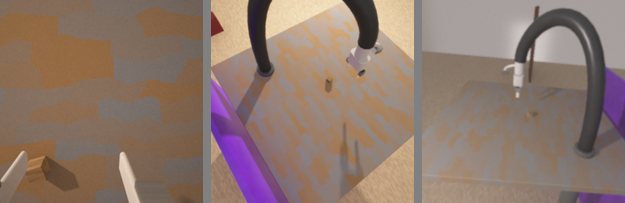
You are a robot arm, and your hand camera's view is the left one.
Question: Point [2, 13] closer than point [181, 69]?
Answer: yes

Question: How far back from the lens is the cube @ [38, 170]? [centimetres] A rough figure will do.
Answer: 21 cm

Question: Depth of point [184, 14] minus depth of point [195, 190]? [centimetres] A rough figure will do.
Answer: -7 cm

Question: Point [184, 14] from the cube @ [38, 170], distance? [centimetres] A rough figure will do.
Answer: 27 cm

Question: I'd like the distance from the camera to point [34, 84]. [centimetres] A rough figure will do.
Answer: 20 cm

